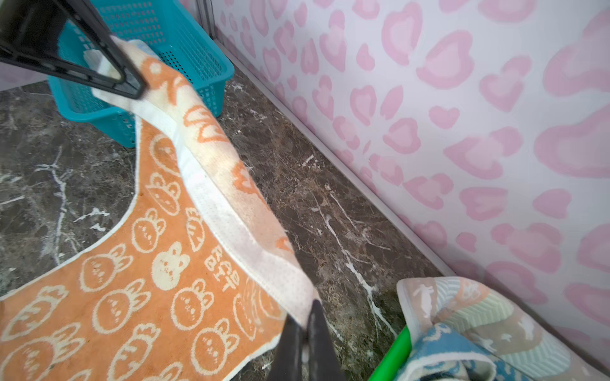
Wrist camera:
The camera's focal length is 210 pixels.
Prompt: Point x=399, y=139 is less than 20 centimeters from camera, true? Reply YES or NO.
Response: NO.

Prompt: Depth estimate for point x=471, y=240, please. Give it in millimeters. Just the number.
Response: 347

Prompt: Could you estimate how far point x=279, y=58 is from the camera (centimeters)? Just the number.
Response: 48.7

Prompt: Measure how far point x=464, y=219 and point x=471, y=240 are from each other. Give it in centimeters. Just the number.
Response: 3.8

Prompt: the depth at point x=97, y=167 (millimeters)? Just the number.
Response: 379

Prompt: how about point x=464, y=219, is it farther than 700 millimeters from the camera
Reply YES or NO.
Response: NO.

